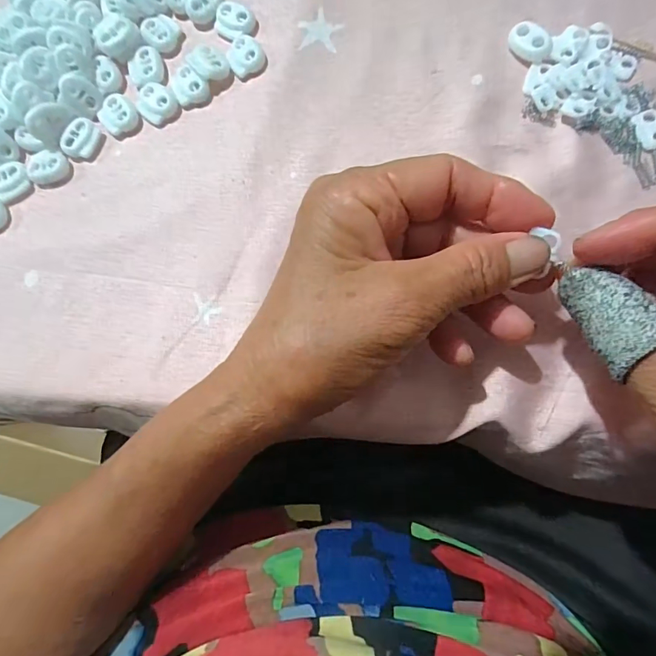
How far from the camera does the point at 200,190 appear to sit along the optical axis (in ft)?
0.737

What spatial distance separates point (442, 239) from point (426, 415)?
81mm

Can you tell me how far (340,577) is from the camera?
0.198m

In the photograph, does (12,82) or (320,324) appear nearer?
(320,324)

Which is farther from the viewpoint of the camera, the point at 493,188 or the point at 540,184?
the point at 540,184

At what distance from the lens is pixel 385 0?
0.758 feet

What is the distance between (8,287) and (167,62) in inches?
5.86

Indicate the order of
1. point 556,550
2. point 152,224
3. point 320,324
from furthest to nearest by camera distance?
point 556,550
point 152,224
point 320,324

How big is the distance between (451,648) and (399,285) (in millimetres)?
145

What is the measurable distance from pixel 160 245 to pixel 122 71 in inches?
4.09

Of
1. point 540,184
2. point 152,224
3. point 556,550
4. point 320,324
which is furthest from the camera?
point 556,550

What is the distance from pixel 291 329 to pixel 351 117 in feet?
0.450

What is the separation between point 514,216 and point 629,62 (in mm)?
128

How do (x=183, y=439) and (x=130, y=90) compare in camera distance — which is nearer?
(x=183, y=439)

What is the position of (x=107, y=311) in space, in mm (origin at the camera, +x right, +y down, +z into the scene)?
(-113, -9, 221)

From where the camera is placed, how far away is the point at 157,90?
231mm

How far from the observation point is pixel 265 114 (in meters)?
0.227

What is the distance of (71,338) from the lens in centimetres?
22.1

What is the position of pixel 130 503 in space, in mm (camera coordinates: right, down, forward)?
(-76, 68, 167)

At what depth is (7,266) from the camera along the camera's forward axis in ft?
0.753

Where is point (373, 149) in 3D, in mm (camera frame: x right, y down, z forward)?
(23, -90, 219)

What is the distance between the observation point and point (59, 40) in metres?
0.228

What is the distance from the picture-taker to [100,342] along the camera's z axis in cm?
21.9
